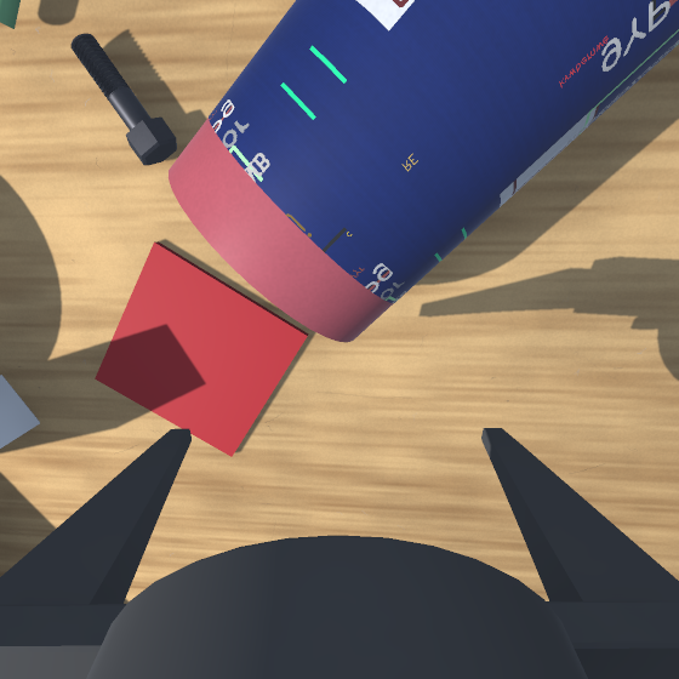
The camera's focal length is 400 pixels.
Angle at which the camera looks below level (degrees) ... 71
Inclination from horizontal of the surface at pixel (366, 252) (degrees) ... 31
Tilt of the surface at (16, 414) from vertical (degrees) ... 0
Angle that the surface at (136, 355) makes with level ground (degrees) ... 0
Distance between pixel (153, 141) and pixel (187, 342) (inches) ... 2.7
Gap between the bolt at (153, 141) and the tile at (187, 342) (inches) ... 1.0
